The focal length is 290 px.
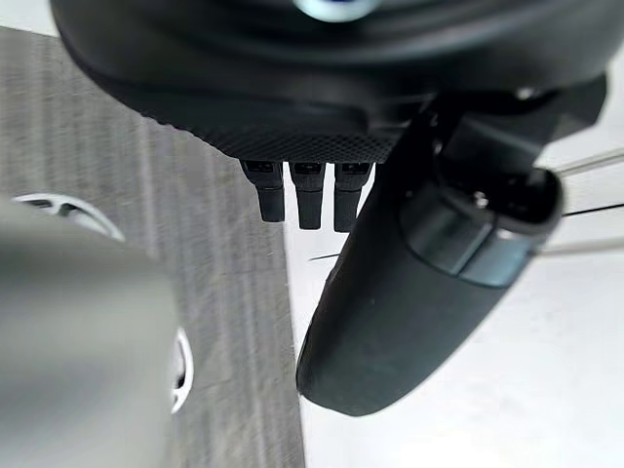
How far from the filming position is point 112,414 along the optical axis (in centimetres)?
10.2

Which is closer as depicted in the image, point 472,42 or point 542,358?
point 472,42

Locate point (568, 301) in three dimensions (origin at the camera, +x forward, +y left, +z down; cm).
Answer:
(25.0, -21.0, 4.7)

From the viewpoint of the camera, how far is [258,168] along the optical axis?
0.113 meters

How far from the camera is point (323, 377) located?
74 mm

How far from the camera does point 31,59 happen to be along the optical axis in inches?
18.39

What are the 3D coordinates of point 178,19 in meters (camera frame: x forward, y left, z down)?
(0.040, 0.020, -0.031)

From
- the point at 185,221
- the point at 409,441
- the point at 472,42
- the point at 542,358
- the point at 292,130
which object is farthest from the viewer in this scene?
the point at 185,221

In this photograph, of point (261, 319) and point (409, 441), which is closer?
point (409, 441)

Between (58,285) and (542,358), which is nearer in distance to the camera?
(58,285)

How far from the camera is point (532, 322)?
0.900ft

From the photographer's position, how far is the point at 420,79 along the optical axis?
45mm

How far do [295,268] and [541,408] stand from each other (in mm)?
477

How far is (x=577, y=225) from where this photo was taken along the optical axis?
24.1 cm

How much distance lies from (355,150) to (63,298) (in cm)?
11.7

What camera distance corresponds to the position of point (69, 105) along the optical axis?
0.495m

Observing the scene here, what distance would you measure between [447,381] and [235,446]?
0.477 m

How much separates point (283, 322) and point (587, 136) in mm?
601

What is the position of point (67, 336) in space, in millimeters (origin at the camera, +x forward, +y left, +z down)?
(99, 88, 31)

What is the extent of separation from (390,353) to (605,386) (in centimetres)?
28.8

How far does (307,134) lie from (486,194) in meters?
0.038

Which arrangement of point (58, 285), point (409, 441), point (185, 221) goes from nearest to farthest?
point (58, 285), point (409, 441), point (185, 221)

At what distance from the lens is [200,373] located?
0.573 metres
